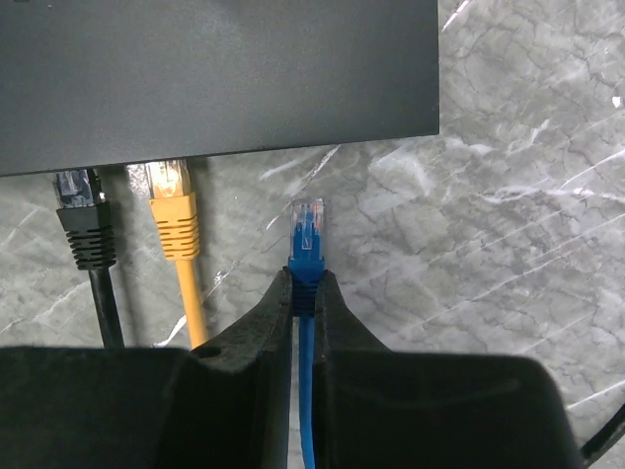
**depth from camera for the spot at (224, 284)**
15.1 cm.

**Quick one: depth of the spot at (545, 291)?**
16.2 cm.

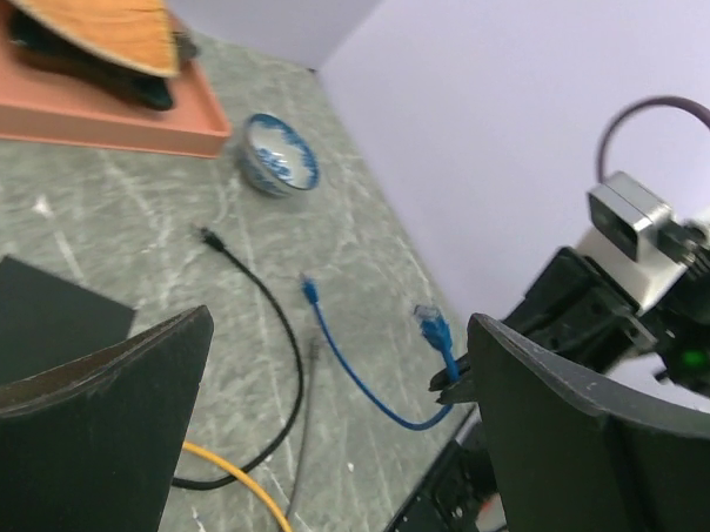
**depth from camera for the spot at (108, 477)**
9.0 cm.

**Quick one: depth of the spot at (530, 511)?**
9.5 cm.

